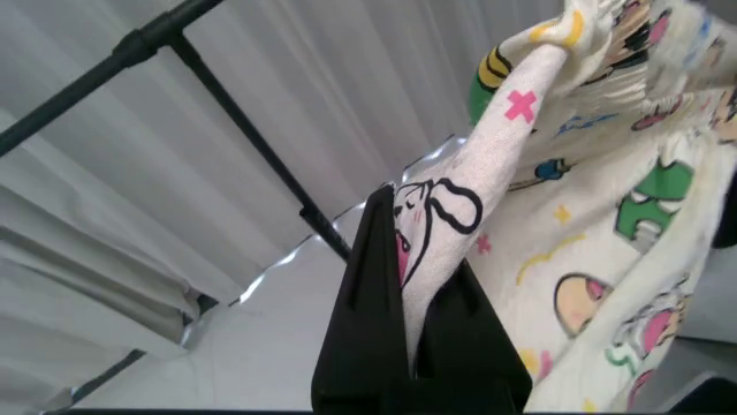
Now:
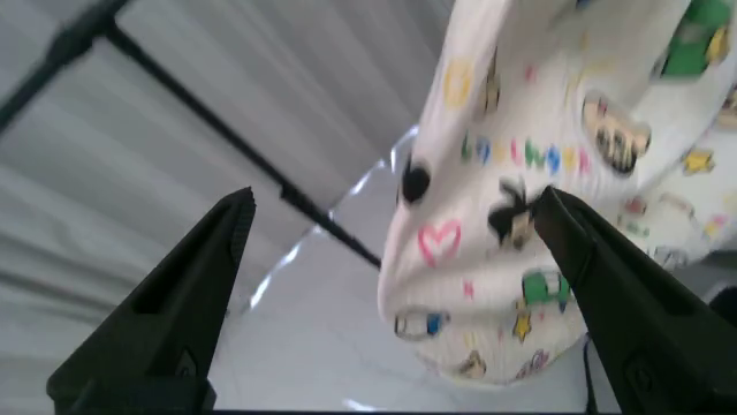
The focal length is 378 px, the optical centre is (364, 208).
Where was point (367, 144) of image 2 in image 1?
[383, 164]
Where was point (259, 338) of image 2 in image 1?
[243, 335]
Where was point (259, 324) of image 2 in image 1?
[246, 320]
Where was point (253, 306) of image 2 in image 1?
[243, 301]
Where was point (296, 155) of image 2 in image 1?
[312, 162]
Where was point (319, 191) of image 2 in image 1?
[329, 203]
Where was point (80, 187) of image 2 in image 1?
[98, 160]
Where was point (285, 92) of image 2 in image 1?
[312, 102]
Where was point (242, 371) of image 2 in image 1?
[221, 365]
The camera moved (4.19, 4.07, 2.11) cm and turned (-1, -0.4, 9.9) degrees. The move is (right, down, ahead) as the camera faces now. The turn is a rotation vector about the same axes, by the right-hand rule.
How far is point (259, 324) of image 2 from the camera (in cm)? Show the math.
In image 1: (246, 320)
Lens distortion: small
Corrected for the turn = (246, 320) rotated by (1, 0.4, -9.9) degrees = (270, 331)
Parallax in x = 270 - 259 = 11 px
Pixels from centre = 270 - 364 = -94 px
Depth = (focal length * move right - pixels from centre * move ahead) / parallax = (378 * 4.19 - (-94) * 2.11) / 11 = (1583.82 - (-198.34)) / 11 = 1782.16 / 11 = 162.0 cm
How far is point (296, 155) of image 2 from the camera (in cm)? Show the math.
In image 1: (312, 162)
Lens distortion: small
Corrected for the turn = (312, 162) rotated by (1, 0.4, -9.9) degrees = (307, 165)
Parallax in x = 307 - 296 = 11 px
Pixels from centre = 307 - 364 = -57 px
Depth = (focal length * move right - pixels from centre * move ahead) / parallax = (378 * 4.19 - (-57) * 2.11) / 11 = (1583.82 - (-120.27)) / 11 = 1704.09 / 11 = 154.9 cm
